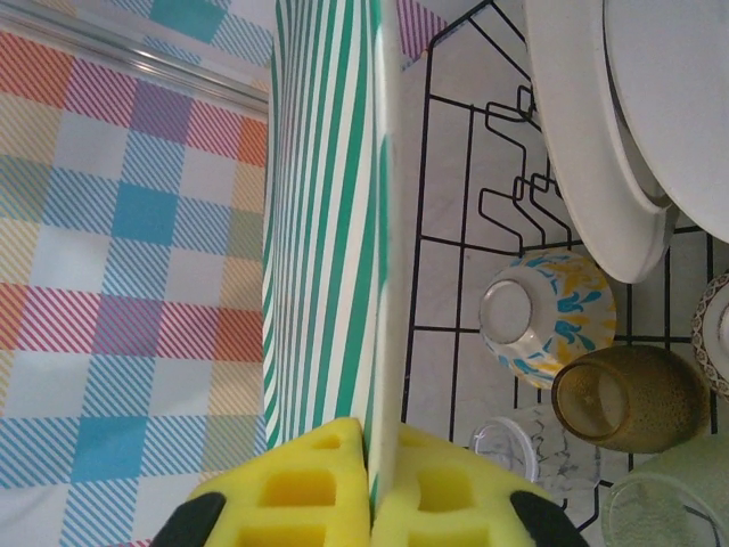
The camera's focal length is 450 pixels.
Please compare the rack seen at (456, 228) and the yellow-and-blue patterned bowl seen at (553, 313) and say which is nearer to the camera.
yellow-and-blue patterned bowl
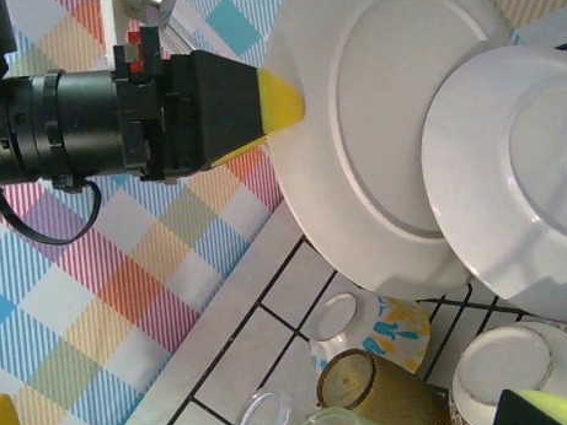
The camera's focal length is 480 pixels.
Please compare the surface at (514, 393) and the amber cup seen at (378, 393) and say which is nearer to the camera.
surface at (514, 393)
